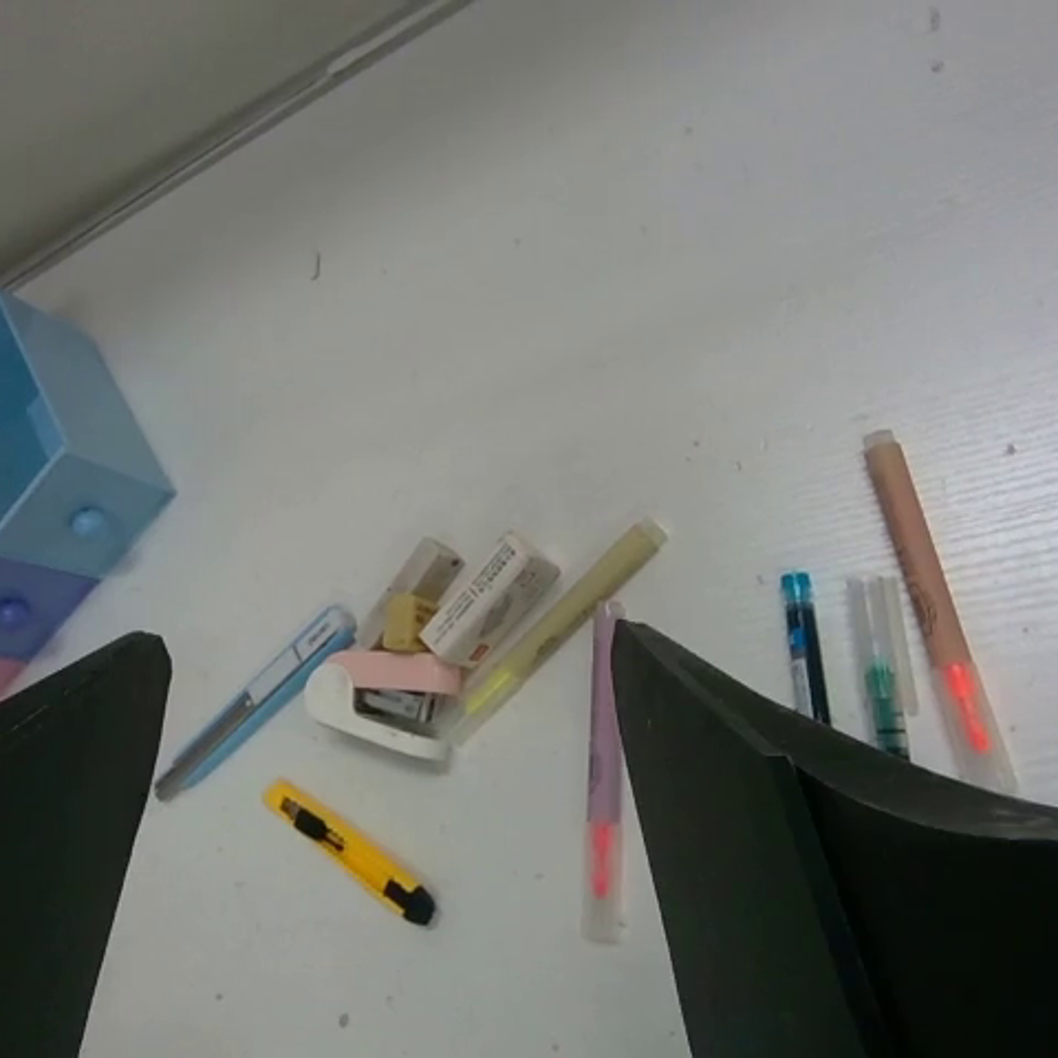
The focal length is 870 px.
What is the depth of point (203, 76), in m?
0.555
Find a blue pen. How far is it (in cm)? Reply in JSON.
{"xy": [329, 633], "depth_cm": 39.8}
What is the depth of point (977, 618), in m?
0.269
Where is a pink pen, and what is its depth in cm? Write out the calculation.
Position in the image: (602, 792)
Opposite edges: (600, 942), (612, 603)
Span in pixels = √((612 - 600)² + (942 - 603)²) = 339 px
True span ≈ 12.1 cm
Distance from the camera = focal length × true span / span in pixels = 870 × 12.1 / 339 = 31.1 cm
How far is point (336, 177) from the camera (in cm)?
49.2
